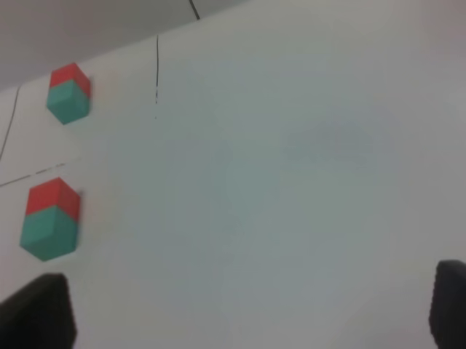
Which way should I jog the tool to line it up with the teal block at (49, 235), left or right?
Looks like left.
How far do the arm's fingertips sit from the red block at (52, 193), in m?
Estimated at 0.416 m.
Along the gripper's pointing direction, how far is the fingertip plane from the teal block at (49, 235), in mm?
Roughly 294 mm ahead of the tips.
